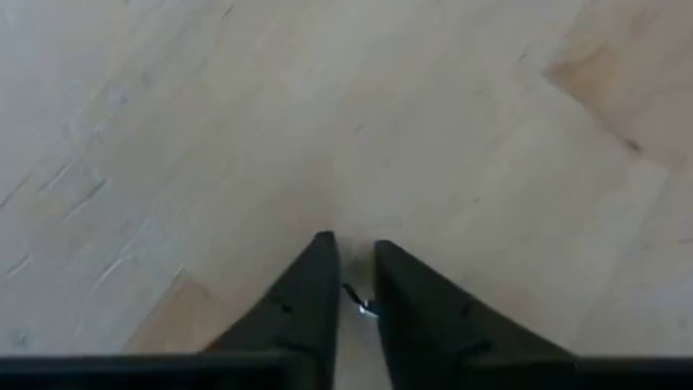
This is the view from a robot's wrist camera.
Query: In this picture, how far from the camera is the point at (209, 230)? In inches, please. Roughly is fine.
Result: 4 inches
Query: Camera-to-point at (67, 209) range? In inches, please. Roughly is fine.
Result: 3 inches
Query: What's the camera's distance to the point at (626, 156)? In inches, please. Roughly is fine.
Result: 4 inches
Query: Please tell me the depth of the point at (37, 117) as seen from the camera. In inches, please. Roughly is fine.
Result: 3 inches
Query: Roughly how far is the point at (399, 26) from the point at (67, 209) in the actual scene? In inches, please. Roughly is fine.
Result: 3 inches
